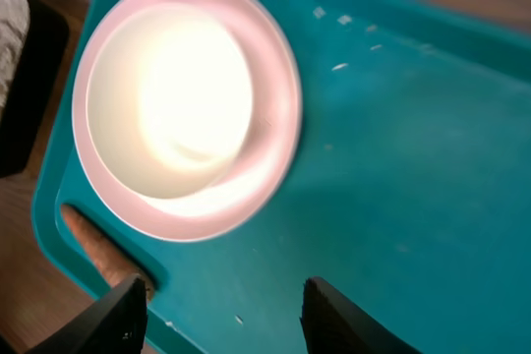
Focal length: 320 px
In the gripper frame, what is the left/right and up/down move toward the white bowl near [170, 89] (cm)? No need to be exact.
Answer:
left: 4, up: 3
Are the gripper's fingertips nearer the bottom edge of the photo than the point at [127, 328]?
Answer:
no
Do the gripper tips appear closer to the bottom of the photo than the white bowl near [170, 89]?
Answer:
yes
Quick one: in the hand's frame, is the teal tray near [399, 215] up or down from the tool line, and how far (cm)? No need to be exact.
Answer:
down: 3
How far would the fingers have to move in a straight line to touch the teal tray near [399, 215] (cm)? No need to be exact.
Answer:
15
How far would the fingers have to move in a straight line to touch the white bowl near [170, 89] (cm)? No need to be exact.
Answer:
18
